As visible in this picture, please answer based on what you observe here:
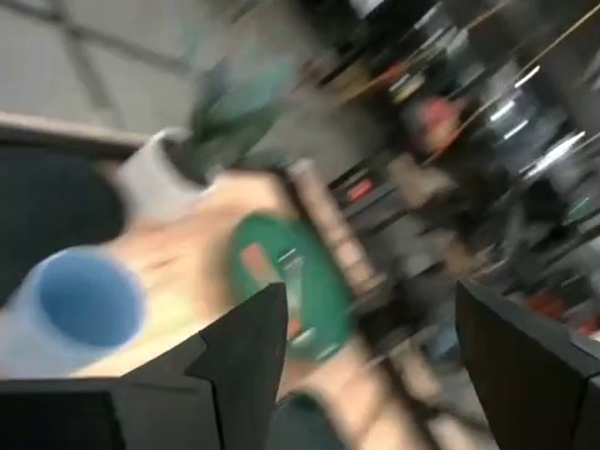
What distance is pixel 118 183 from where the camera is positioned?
47.8cm

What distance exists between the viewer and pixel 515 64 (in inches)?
125.62

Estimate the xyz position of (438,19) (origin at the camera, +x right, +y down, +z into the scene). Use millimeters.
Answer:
(1264, -1882, 3610)

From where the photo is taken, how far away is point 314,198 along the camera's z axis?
2.959 ft

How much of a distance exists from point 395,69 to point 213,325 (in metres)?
4.260

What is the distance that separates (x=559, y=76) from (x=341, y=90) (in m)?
2.090

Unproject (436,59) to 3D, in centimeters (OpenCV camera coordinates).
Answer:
(127.5, -154.1, 367.6)

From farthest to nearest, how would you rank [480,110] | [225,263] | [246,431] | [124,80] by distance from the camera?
[480,110], [124,80], [225,263], [246,431]

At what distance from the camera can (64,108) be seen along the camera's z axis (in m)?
1.701

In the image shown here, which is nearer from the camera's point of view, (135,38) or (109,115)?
(109,115)

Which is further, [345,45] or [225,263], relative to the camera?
[345,45]

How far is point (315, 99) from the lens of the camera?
420.3 centimetres

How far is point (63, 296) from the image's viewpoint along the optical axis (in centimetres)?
30.1

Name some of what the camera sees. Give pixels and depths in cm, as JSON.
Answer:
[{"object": "cup", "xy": [66, 311], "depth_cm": 30.9}]

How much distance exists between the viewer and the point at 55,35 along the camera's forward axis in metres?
1.889

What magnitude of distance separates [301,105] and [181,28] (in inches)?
51.79

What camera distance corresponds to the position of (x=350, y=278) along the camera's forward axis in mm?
831

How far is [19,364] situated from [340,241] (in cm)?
67.2
